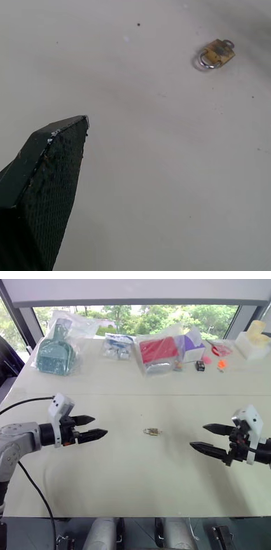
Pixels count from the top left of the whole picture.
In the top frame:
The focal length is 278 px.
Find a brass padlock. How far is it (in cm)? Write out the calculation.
Position in the image: (217, 54)
Edges: (207, 44), (223, 65)
Span in pixels = √((223 - 207)² + (65 - 44)²) = 26 px
Real span ≈ 2.4 cm
Distance = focal length · real span / span in pixels = 278 · 2.4 / 26 = 25.7 cm
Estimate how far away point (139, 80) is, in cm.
20.7
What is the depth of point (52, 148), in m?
0.071
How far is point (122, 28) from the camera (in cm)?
23.3
